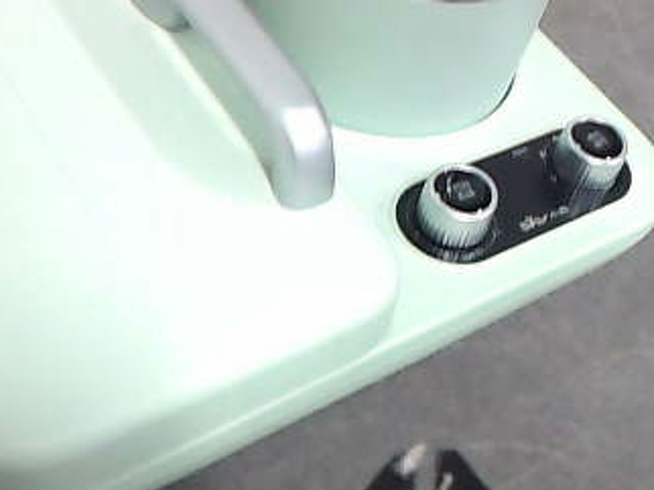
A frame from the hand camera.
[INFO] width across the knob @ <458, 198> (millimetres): 32
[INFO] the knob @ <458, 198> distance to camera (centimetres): 39.8
